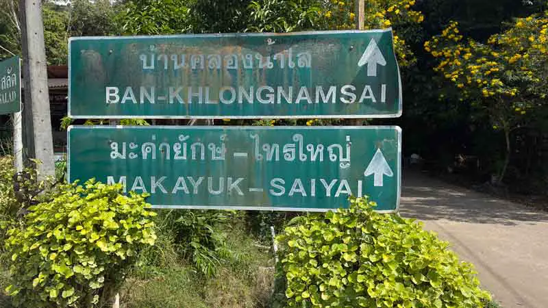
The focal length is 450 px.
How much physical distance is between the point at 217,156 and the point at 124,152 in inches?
24.4

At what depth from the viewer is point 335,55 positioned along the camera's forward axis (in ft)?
9.21

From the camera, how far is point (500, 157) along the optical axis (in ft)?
45.0

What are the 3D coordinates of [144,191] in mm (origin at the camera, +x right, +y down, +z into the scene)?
(-840, 242, 2936)

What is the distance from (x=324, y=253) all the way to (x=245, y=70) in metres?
1.26

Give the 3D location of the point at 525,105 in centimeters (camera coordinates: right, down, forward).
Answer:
(566, -110, 1020)

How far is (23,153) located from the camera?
520cm

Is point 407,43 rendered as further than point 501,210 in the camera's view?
Yes

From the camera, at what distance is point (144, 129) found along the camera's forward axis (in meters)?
2.92

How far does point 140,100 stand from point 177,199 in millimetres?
691

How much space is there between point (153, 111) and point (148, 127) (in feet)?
0.40

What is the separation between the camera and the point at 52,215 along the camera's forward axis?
2561 mm

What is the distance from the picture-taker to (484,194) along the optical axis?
12.7 meters

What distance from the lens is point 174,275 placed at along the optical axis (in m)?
3.76

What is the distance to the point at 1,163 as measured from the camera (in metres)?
5.49

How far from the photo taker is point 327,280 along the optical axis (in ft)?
7.51

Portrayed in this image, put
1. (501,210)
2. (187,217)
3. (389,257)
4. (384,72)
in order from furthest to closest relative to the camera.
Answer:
(501,210) → (187,217) → (384,72) → (389,257)

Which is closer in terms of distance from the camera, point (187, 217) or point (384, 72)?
point (384, 72)

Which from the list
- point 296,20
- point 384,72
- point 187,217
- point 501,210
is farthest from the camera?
point 501,210

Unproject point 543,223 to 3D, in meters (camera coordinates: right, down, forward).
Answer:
(5.17, 1.33, 8.71)

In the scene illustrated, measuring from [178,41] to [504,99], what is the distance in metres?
10.3

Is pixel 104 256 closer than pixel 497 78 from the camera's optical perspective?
Yes

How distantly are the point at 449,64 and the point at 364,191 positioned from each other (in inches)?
391
